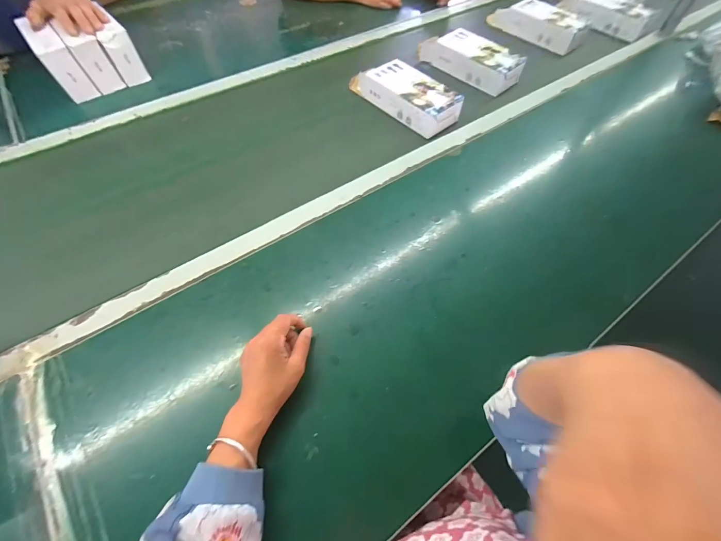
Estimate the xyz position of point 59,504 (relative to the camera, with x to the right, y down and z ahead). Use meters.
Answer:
(-0.313, 0.242, 0.323)

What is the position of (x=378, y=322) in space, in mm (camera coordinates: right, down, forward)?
(25, 74, 437)

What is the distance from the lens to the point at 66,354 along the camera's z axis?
15.77 inches

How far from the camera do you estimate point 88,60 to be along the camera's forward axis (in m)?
0.652

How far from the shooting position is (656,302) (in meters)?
1.188

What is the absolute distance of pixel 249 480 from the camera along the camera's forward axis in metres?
0.305

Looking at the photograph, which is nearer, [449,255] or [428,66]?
[449,255]

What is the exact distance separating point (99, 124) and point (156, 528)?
754 millimetres

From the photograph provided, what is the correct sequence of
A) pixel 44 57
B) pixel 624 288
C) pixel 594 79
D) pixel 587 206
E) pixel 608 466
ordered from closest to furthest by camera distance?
pixel 608 466, pixel 624 288, pixel 587 206, pixel 44 57, pixel 594 79

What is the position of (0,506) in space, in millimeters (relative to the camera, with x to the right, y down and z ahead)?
(-367, 240, 317)

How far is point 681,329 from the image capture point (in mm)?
1091

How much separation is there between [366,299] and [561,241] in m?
0.369

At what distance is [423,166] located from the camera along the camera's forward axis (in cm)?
58.5

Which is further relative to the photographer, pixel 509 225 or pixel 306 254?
pixel 509 225

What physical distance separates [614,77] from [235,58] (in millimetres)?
1163

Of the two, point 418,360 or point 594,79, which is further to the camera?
point 594,79

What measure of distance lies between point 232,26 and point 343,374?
1.188 metres

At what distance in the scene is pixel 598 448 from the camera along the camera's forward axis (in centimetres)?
11.6

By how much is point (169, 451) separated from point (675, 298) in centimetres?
164.8

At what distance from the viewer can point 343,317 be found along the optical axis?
440mm

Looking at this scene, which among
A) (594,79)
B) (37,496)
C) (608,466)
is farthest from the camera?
(594,79)

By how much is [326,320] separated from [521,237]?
36.7cm

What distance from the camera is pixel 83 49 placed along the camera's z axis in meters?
0.640
